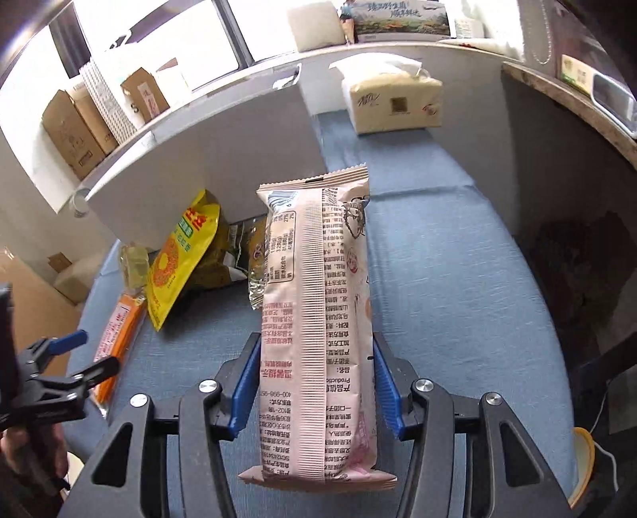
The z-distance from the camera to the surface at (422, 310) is 148mm.
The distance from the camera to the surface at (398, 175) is 231mm.
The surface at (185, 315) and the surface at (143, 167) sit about 151mm from each other.
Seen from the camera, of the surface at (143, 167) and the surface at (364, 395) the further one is the surface at (143, 167).
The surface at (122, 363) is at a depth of 186mm.
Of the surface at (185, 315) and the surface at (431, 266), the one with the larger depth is the surface at (185, 315).
